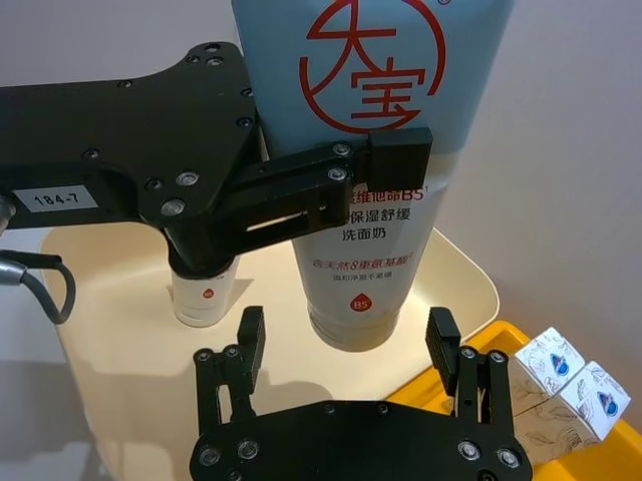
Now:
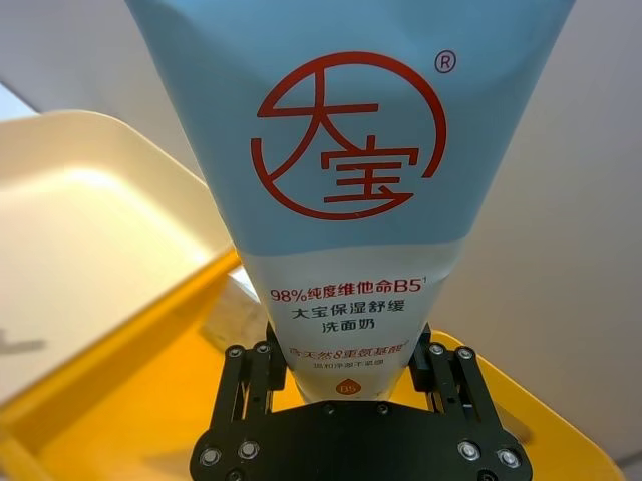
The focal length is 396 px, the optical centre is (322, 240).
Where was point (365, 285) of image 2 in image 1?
moved
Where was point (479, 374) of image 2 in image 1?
on the gripper
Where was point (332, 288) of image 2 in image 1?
moved
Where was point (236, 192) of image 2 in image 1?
moved
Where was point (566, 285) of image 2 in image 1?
out of view
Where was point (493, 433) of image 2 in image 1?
on the gripper
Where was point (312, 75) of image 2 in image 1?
moved
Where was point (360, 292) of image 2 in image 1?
moved
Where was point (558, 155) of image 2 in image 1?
out of view
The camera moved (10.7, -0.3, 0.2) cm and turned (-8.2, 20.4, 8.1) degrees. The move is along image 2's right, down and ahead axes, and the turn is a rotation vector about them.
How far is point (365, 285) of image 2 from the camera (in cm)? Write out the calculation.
Match in image 1: it moved, so can't triangulate
Estimated depth ≈ 10.5 cm
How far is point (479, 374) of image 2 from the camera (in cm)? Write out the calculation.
Match in image 1: it moves with the camera, so can't triangulate
Estimated depth ≈ 14.0 cm
